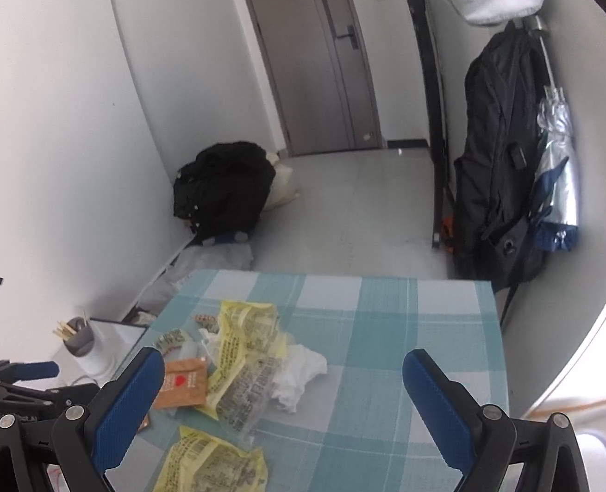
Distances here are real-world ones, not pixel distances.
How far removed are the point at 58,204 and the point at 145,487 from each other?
93.8 centimetres

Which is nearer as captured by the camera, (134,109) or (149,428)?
(149,428)

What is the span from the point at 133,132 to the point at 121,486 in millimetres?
1227

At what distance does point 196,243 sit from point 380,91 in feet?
5.95

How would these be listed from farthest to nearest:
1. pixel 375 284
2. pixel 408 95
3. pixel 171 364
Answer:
pixel 408 95, pixel 375 284, pixel 171 364

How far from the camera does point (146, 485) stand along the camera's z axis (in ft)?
0.55

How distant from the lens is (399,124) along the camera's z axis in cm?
212.3

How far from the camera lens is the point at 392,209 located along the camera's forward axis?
4.521 feet

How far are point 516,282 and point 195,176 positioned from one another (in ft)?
3.86

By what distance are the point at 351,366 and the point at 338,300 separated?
0.09 m

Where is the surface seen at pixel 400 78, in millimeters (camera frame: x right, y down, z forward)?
(780, -1327, 1887)

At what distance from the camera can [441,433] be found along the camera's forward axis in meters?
0.07

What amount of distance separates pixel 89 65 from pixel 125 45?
261 mm

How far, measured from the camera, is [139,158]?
103.7 cm

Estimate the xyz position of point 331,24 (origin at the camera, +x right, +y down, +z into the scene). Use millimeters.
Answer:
(257, -1766, 1761)

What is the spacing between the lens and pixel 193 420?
0.758 feet

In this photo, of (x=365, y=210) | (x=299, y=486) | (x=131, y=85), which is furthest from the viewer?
(x=365, y=210)

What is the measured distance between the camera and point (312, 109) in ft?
7.38

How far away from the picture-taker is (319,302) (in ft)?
1.11

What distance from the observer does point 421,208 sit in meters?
1.33

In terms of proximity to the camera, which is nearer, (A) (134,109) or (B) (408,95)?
(A) (134,109)

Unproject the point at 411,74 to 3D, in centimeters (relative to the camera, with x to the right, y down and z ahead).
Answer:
(86.4, -135.4, 183.0)

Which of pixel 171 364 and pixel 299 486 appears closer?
pixel 299 486
